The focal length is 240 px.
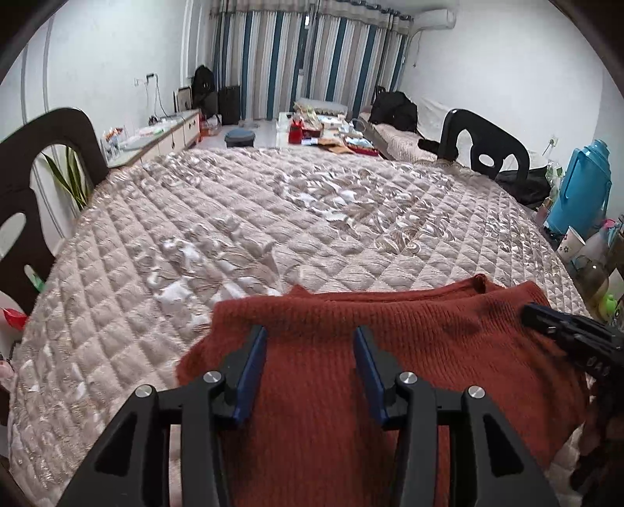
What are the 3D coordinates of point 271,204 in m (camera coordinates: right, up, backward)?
(-0.042, 0.074, -0.270)

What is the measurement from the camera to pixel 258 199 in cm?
27.3

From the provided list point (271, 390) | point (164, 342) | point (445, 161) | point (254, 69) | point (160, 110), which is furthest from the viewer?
point (254, 69)

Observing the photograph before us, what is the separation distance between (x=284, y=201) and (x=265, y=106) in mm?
4012

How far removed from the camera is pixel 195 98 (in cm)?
244.3

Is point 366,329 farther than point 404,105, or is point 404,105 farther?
point 404,105

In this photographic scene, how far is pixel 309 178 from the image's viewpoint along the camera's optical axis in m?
0.33

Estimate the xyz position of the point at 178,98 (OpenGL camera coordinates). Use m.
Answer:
(-1.611, 2.118, -2.099)

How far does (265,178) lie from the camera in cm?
31.2

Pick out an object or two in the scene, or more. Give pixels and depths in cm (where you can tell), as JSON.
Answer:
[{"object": "blue thermos flask", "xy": [581, 187]}, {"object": "worktop", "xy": [272, 219], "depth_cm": 24.7}, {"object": "rust-red knit sweater", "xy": [442, 344], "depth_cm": 13.6}]

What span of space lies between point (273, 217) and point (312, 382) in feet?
0.60

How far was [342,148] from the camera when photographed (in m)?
1.29

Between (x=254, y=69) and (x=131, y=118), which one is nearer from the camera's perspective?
(x=131, y=118)

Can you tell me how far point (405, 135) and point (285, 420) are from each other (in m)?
2.87

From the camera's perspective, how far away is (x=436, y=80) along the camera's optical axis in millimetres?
2164

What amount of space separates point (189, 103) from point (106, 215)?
11.142 ft

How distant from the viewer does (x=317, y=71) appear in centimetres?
290.3

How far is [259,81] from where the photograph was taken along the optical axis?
292.9 centimetres
